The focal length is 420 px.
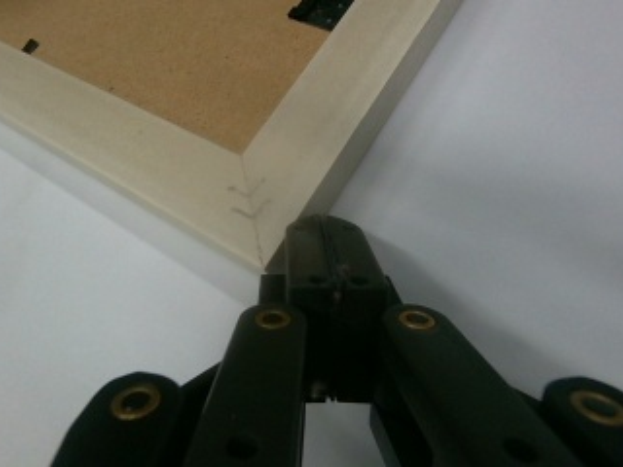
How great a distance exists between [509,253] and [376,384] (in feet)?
0.182

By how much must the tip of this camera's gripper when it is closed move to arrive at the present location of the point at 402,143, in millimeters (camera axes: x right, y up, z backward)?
(27, 33, -14)

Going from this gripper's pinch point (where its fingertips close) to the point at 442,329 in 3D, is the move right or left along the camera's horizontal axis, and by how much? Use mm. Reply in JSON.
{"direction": "right", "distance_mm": 22}

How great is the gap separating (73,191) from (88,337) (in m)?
0.051

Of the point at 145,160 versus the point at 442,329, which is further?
the point at 145,160

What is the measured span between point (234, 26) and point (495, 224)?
0.386 ft

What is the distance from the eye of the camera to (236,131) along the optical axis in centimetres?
12.9

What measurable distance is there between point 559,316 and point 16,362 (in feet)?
0.476

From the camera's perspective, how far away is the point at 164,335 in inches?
4.46

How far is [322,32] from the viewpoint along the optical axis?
0.145m

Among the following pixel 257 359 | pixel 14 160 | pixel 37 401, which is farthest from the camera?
pixel 14 160

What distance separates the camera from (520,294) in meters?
0.108

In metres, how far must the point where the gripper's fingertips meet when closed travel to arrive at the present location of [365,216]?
0.019

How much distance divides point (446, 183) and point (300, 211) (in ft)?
0.152

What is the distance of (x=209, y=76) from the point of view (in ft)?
0.483

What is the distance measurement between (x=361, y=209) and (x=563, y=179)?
5.4 centimetres

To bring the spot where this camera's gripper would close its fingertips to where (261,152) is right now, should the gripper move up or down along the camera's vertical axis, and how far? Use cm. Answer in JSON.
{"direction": "up", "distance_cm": 2.9}

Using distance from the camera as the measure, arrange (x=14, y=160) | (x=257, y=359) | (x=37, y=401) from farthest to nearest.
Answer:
(x=14, y=160) → (x=37, y=401) → (x=257, y=359)

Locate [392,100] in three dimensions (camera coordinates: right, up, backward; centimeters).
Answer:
(2.2, 3.7, -11.8)

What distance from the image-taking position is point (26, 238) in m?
0.130

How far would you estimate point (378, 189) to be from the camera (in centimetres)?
12.3

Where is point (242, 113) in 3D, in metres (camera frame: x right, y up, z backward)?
(-0.022, 0.038, -0.133)

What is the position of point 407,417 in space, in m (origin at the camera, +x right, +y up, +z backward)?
(0.015, -0.029, -0.069)

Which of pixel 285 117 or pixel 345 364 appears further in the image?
pixel 285 117

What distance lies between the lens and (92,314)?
4.64 inches

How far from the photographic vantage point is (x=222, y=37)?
6.20 inches

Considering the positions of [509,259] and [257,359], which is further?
[509,259]
